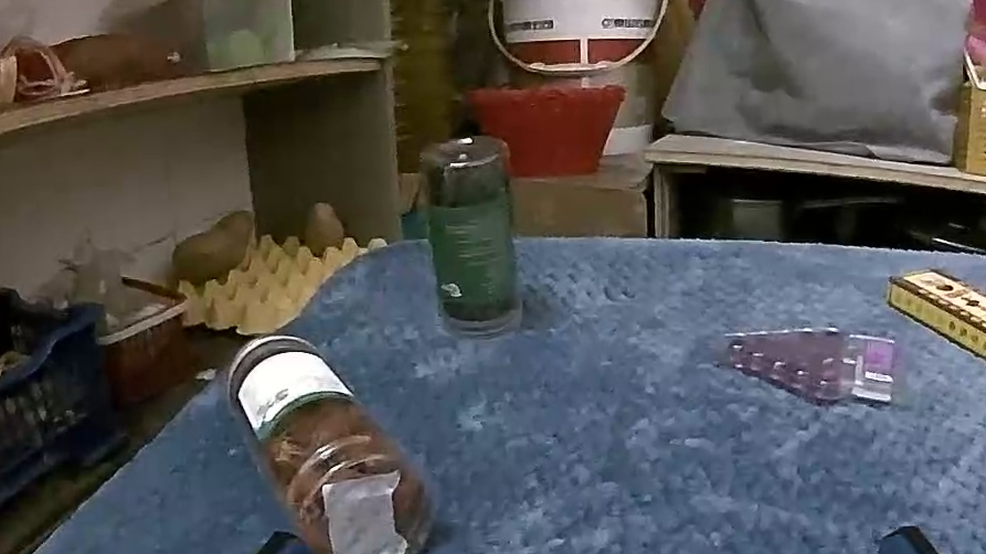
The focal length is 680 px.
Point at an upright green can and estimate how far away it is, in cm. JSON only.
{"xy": [472, 234], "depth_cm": 42.8}
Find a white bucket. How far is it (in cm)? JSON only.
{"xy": [576, 4], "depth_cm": 103.0}
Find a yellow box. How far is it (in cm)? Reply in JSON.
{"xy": [965, 316], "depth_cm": 43.5}
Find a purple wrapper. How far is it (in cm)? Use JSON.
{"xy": [813, 363], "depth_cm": 39.8}
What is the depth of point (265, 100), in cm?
90.5
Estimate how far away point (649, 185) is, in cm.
96.8
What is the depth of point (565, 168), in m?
0.959
